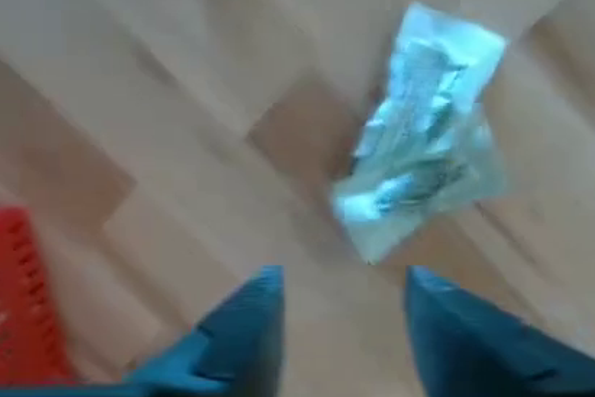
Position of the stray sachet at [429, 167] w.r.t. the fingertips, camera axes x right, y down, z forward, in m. (0.034, -0.032, 0.059)
